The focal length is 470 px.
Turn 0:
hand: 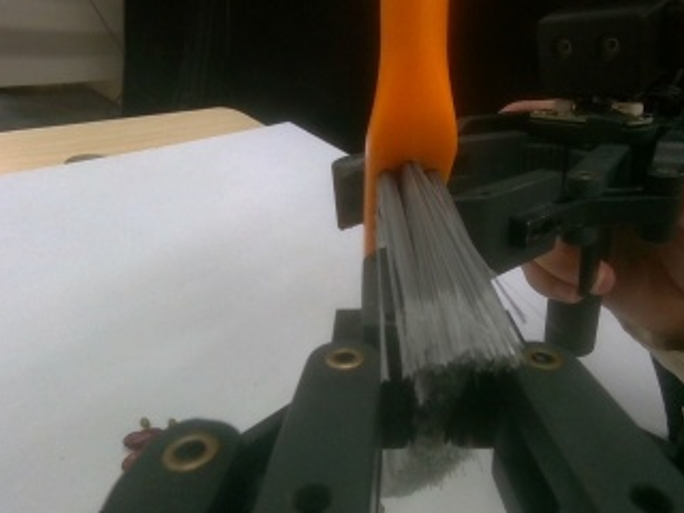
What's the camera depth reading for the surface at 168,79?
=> 1416 mm
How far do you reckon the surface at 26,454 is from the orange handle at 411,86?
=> 219 mm
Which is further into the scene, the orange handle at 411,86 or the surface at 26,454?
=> The surface at 26,454
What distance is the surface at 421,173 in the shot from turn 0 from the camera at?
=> 110 mm
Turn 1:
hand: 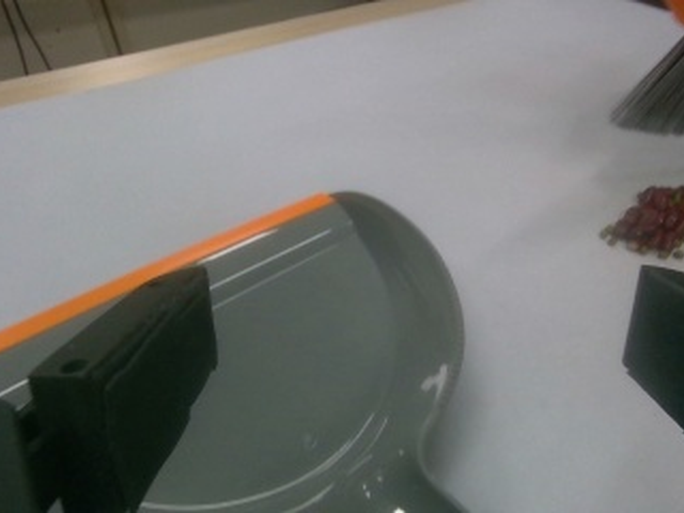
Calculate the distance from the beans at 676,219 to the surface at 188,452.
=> 266 mm
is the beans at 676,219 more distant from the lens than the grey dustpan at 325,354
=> Yes
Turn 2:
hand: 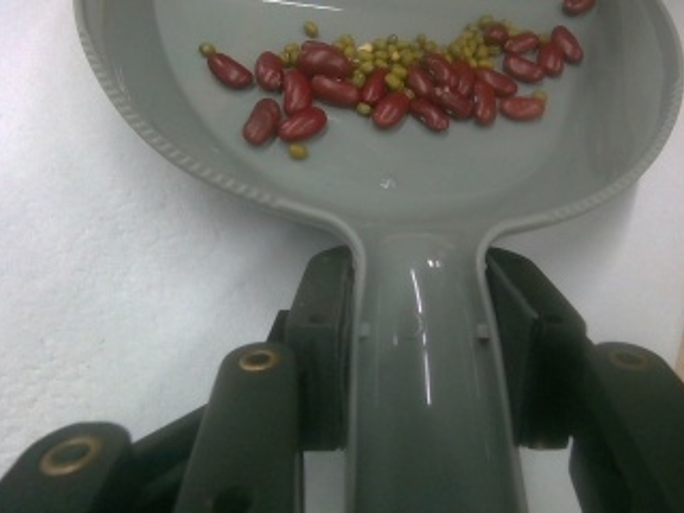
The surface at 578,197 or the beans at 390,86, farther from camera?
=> The beans at 390,86
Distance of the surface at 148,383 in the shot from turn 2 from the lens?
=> 133 mm
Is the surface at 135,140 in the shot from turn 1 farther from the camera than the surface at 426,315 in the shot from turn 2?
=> Yes
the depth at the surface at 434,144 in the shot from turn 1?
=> 307 mm
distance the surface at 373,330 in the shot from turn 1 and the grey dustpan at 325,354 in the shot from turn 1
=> 23 mm
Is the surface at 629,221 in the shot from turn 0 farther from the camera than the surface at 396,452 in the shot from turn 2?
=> Yes
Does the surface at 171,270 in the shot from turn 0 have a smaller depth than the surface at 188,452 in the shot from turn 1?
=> No
